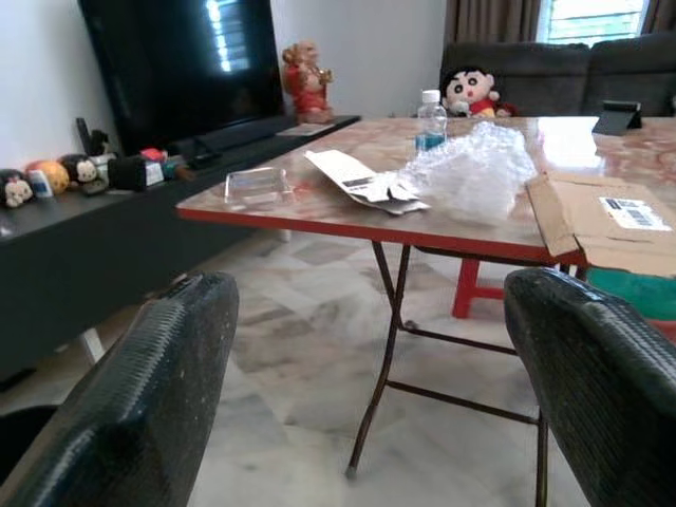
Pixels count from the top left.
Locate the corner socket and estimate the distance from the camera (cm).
I don't see the corner socket anywhere in the frame.

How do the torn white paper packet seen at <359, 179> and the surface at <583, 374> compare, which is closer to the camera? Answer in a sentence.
Between the torn white paper packet seen at <359, 179> and the surface at <583, 374>, the one closer to the camera is the surface at <583, 374>.

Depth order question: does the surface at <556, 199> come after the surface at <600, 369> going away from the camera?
yes

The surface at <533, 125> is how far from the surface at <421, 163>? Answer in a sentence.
The distance from the surface at <421, 163> to the surface at <533, 125> is 71.6 centimeters.

